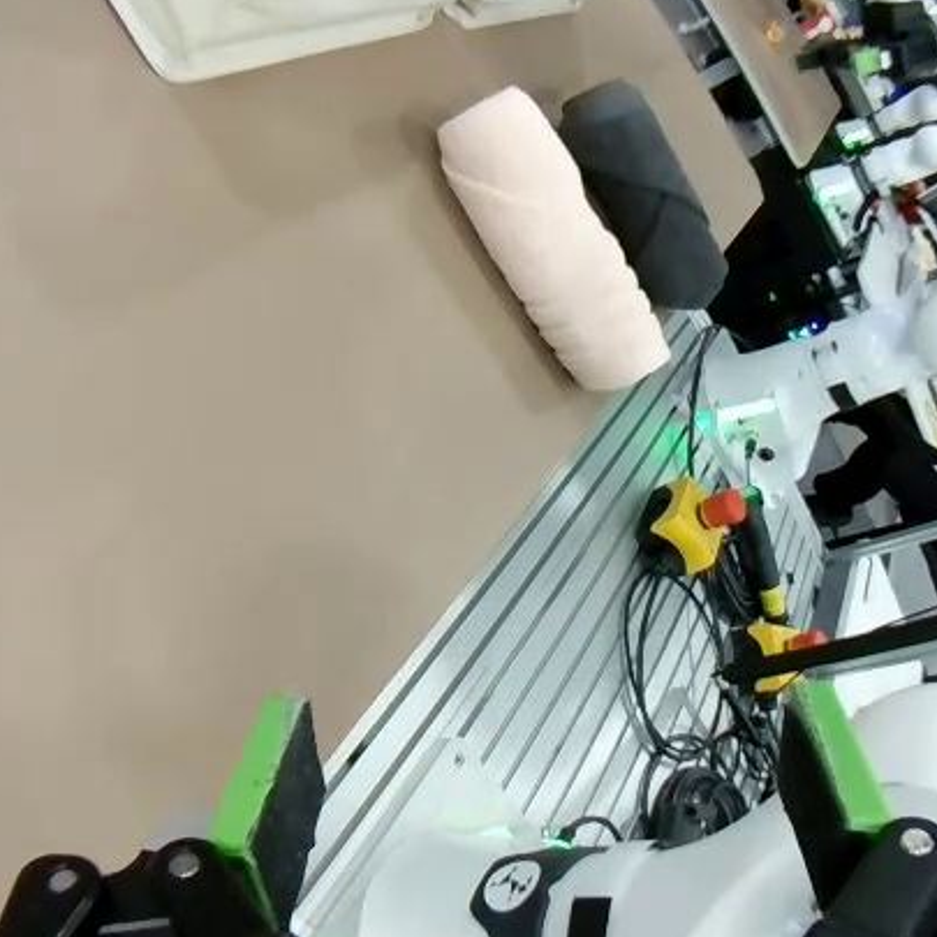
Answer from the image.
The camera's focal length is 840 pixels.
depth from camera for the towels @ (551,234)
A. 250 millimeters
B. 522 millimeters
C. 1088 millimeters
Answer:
B.
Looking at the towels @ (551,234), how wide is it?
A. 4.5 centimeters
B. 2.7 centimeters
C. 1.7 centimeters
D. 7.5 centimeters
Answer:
D.
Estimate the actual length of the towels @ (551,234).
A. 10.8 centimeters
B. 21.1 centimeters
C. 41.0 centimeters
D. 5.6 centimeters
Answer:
B.
